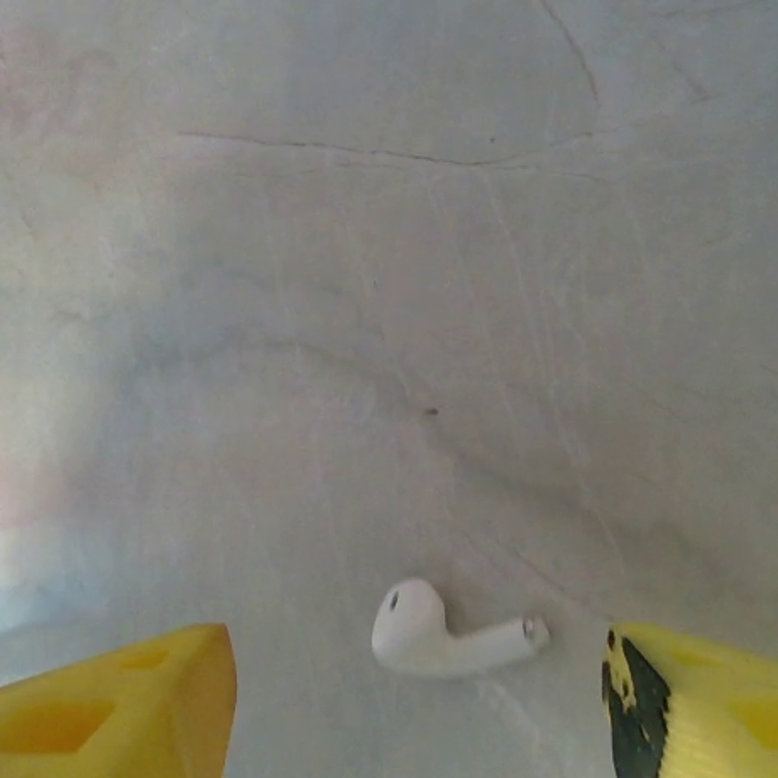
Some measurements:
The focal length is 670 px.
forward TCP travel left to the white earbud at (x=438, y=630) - 1 inch
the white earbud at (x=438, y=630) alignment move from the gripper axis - 0.2 inches right and 0.8 inches down
